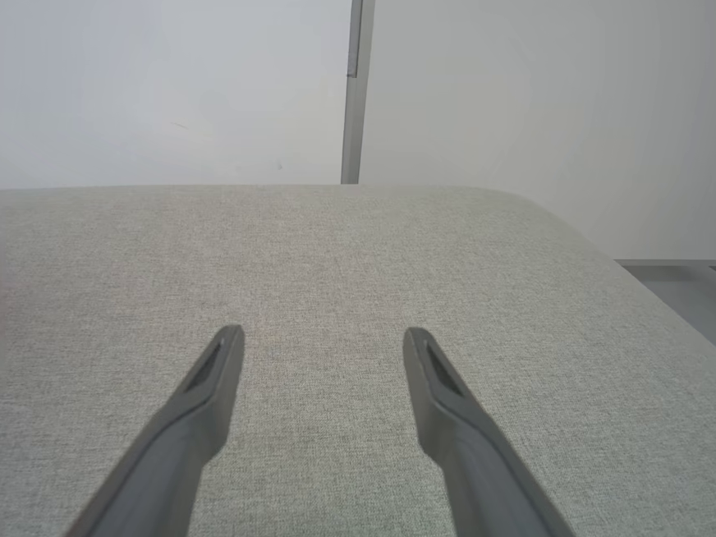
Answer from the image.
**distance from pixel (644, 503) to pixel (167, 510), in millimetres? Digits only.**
218

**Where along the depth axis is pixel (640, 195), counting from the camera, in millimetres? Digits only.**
805

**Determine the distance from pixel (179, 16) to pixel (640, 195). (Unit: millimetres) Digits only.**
851

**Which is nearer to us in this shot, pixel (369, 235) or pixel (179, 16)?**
pixel (369, 235)

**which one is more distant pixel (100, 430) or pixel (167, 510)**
pixel (100, 430)

